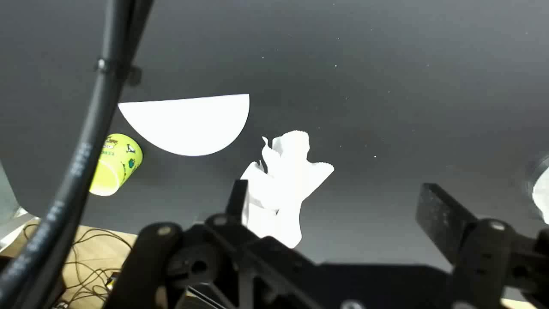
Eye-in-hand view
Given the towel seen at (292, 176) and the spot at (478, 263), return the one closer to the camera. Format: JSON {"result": "spot at (478, 263)"}
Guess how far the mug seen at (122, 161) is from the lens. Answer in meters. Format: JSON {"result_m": 0.596}
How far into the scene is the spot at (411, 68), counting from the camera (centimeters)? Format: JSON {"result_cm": 50.8}
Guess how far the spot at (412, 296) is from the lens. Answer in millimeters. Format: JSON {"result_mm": 84}
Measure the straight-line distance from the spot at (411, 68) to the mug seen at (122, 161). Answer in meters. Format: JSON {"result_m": 0.538}
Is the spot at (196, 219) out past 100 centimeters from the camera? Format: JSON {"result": false}
